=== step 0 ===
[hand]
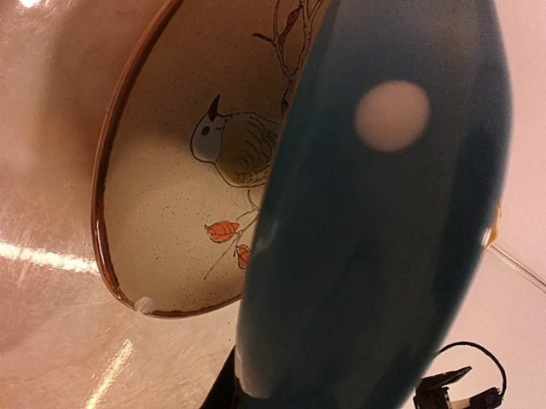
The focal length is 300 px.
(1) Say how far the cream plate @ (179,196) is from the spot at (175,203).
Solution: That's roughly 0.3 cm.
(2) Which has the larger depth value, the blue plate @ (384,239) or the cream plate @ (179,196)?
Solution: The cream plate, I'd say.
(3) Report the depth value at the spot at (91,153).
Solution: 8.9 cm.
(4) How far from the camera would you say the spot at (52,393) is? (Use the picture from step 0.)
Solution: The camera is 12.4 cm from the spot at (52,393).
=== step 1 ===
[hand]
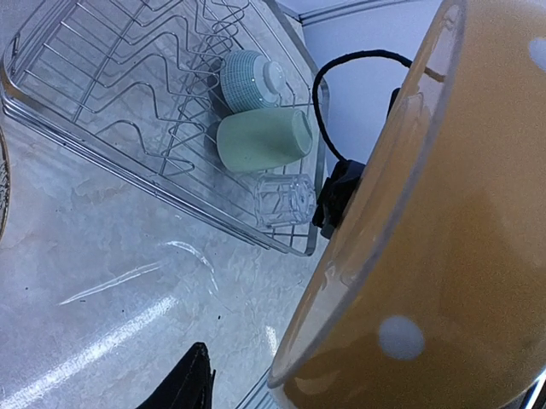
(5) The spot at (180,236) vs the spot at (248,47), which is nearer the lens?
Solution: The spot at (180,236), by the look of it.
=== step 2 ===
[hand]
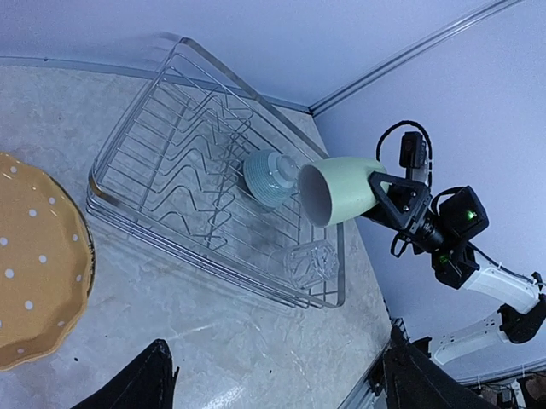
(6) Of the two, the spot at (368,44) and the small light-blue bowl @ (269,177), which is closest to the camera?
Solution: The small light-blue bowl @ (269,177), by the look of it.
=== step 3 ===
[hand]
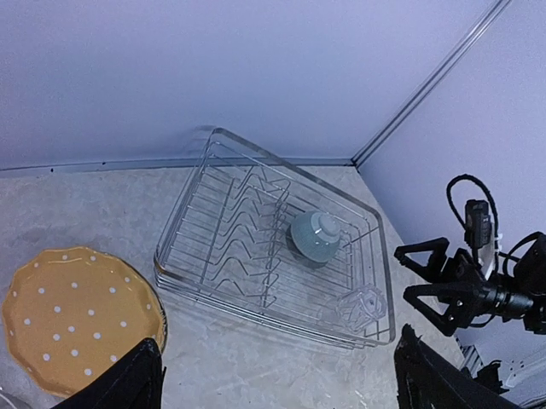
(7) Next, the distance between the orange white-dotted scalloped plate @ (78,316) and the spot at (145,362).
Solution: roughly 28.2 cm
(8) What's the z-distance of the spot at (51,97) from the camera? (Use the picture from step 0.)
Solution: Approximately 6.8 cm.
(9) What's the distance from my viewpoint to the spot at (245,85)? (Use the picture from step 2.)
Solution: I'd estimate 48.1 cm.
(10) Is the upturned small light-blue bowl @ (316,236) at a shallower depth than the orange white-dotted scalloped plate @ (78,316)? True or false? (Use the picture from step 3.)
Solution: False.
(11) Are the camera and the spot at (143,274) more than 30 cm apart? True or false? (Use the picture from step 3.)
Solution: True.
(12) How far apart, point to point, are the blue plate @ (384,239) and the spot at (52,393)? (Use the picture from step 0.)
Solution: About 20.3 cm, straight-line.
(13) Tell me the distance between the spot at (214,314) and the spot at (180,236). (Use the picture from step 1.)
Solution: About 12.5 cm apart.
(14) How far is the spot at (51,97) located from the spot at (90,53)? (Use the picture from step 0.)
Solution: They're about 1.8 cm apart.
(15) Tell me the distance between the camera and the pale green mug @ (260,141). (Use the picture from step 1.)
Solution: Approximately 35.2 cm.
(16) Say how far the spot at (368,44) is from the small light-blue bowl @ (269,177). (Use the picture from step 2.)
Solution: About 47.6 cm.
